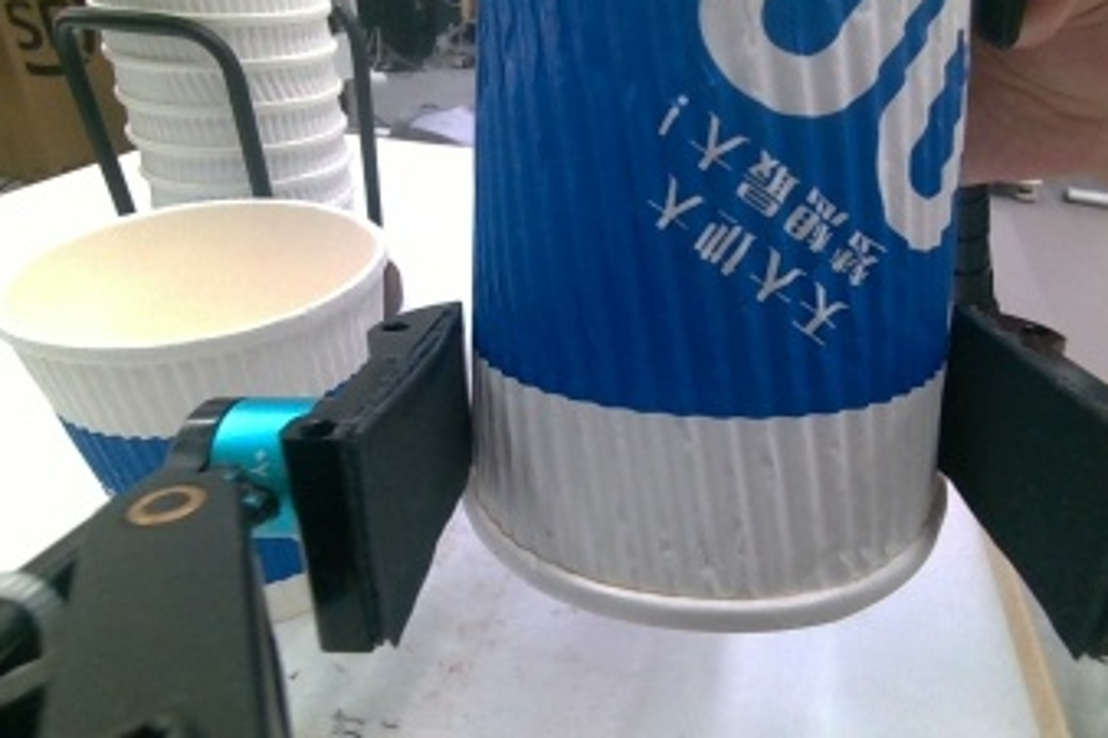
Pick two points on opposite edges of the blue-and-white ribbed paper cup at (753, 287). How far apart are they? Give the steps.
Real span: about 5.7 cm
Endpoints: (477, 282), (949, 292)
Span in pixels = sqrt((949 - 477)^2 + (292 - 282)^2) = 472 px
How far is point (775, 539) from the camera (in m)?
0.082
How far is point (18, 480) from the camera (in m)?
0.225
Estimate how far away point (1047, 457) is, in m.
0.081
